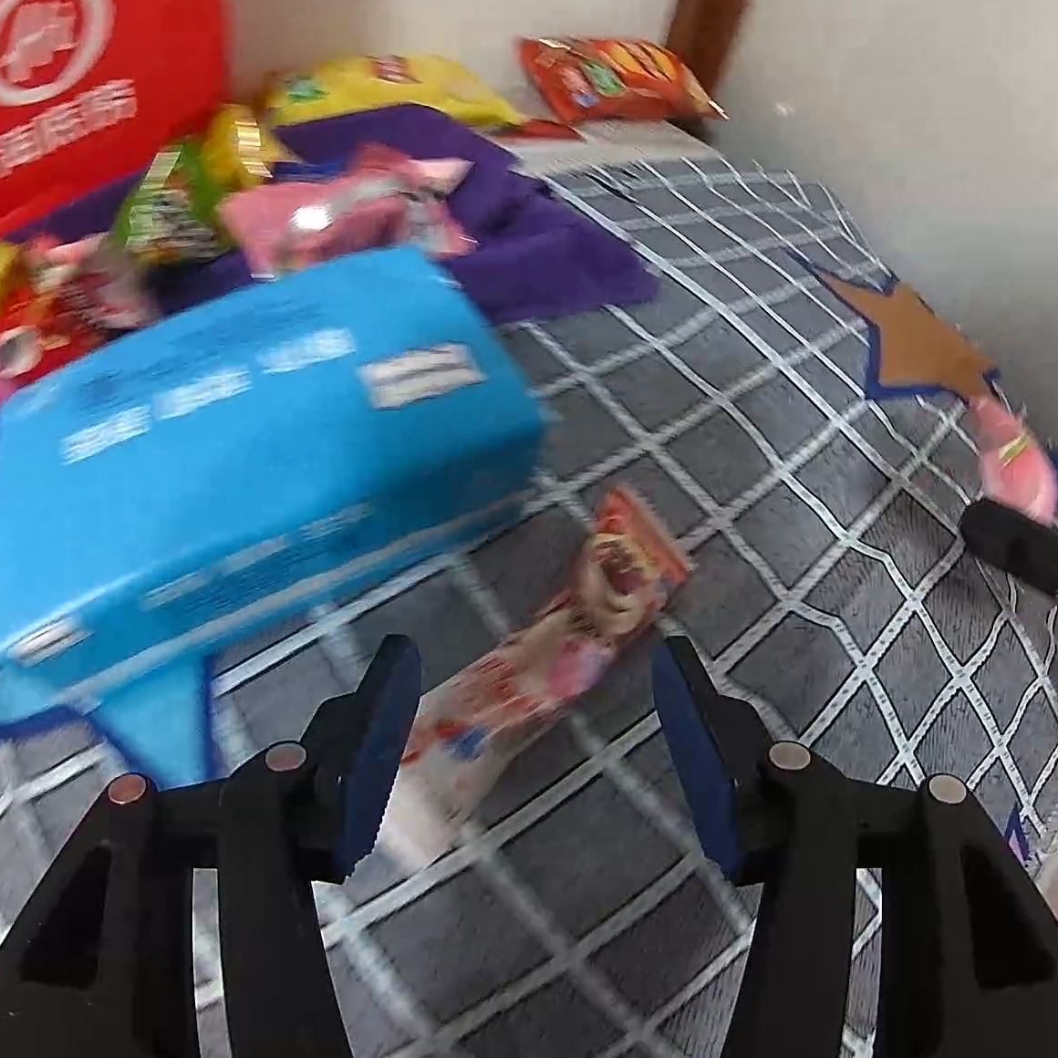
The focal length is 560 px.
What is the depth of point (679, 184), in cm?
32.6
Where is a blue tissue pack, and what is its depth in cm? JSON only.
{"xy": [280, 446], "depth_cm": 11.5}
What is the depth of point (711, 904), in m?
0.12
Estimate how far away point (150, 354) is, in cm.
12.1
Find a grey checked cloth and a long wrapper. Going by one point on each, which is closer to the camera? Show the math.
Grey checked cloth: pixel (579, 924), depth ≈ 10.9 cm
Long wrapper: pixel (472, 722), depth ≈ 13.7 cm
Compare the depths: 10.9 < 13.7
Closer: grey checked cloth
